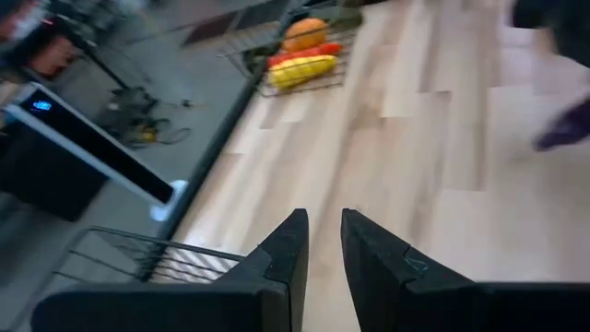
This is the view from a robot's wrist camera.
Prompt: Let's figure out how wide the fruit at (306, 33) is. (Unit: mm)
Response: 53 mm

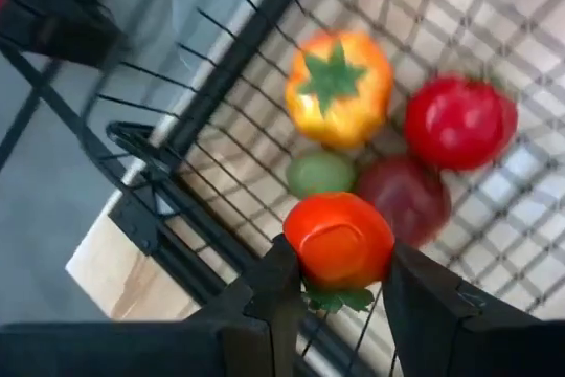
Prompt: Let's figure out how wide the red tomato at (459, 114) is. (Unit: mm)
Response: 66 mm

